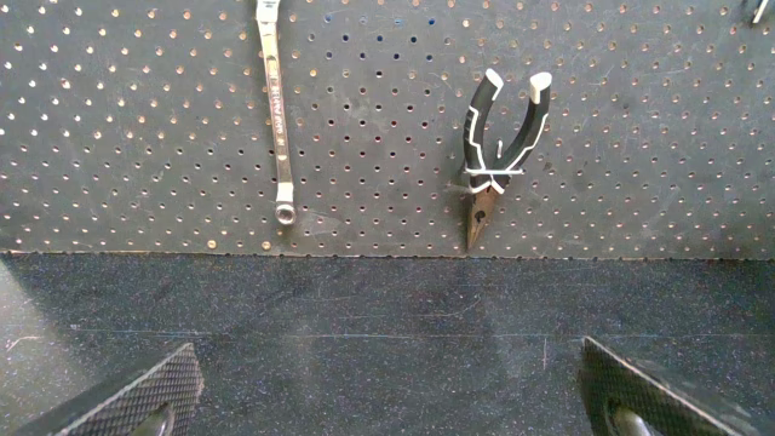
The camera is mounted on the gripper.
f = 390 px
Input: How far left or right should I steer the arm to line up with the pegboard @ (x=121, y=144)? A rough figure will do. Spell it out.
Output: Left by nine inches.
Input: which way to nudge the arm for the wrench @ (x=277, y=109), left or right
Output: Left.
Input: At what distance from the camera does the wrench @ (x=277, y=109) appear? A rough figure will do. Spell it out.
Output: Twelve inches.
Input: By how much should the gripper move forward to bring its tips level with the pegboard @ (x=121, y=144)? A rough figure will do. Spell it out.
Output: Nine inches.
